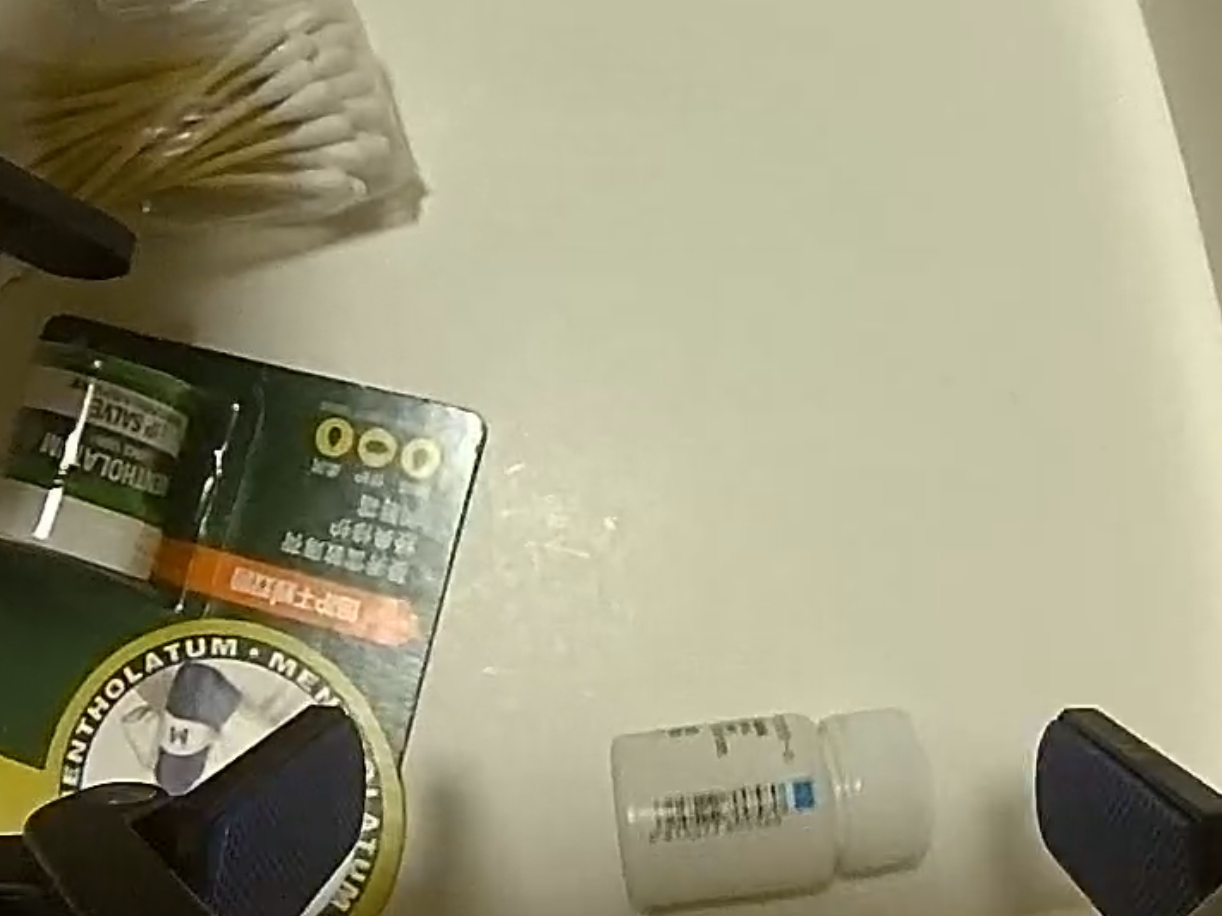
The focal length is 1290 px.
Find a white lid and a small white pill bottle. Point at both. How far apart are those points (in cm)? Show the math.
White lid: at (879, 762), depth ≈ 18.6 cm
Small white pill bottle: at (726, 808), depth ≈ 18.2 cm
Offset across the image ≈ 2.4 cm
Depth offset = 18.6 - 18.2 = 0.4 cm
Distance = √(offset across the image² + depth offset²) = √(2.4² + 0.4²) = 2.4 cm
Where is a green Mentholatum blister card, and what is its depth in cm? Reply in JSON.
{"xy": [296, 567], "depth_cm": 21.4}
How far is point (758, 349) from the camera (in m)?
0.227
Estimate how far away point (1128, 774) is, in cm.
11.5
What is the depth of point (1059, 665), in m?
0.215
